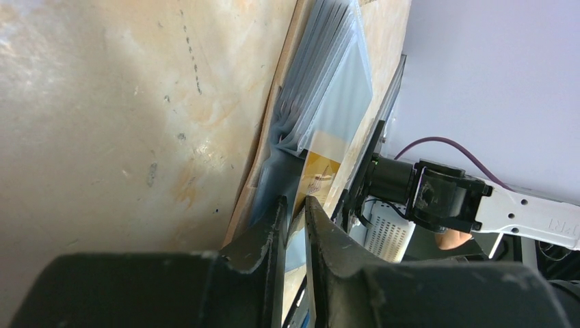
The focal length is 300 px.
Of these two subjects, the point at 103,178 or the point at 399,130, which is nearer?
the point at 103,178

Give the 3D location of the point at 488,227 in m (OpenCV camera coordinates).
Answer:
(0.239, 0.079, 0.361)

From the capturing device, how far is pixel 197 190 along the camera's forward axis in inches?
3.66

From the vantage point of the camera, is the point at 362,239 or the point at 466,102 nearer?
the point at 466,102

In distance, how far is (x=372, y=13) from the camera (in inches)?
9.85

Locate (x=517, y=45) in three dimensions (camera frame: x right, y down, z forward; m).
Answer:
(0.397, -0.212, 0.521)

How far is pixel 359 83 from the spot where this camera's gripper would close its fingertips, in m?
0.070

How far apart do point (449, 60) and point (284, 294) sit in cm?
57.2

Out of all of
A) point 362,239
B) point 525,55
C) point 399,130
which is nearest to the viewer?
point 525,55

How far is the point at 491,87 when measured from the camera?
0.587 m

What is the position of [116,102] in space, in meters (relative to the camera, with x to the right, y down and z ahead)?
(-0.037, -0.013, 0.060)

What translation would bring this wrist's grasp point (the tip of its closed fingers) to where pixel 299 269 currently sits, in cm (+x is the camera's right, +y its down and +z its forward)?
(0.4, 6.9, 9.8)

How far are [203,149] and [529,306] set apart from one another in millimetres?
82

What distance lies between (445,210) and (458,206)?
0.054 ft

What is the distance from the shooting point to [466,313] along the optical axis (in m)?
0.029

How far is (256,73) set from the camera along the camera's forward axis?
10.6 centimetres

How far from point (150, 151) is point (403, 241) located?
2.622 ft

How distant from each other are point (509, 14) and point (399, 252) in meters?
0.595

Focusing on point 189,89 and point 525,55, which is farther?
point 525,55

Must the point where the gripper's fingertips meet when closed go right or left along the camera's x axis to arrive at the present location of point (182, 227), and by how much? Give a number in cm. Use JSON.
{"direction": "left", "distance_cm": 3.5}

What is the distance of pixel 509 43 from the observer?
525mm

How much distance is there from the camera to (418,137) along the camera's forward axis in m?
0.739

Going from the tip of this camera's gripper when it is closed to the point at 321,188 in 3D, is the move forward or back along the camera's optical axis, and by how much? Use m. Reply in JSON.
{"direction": "forward", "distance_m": 0.022}

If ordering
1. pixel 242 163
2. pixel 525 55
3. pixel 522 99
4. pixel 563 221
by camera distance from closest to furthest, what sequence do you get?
pixel 242 163 < pixel 563 221 < pixel 525 55 < pixel 522 99

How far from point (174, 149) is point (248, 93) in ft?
0.123

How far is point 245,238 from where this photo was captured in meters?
0.091

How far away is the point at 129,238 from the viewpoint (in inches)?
2.87
